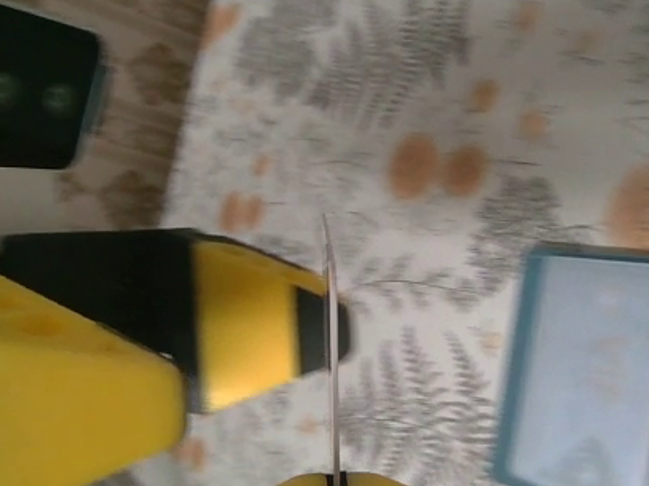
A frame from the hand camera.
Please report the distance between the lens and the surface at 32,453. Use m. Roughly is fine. 0.10 m
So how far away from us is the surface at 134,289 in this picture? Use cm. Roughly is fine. 21 cm
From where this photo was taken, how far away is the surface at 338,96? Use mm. 432 mm
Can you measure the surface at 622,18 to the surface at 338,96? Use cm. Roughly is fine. 20 cm
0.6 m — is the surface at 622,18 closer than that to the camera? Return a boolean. true
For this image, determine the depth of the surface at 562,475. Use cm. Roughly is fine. 24 cm
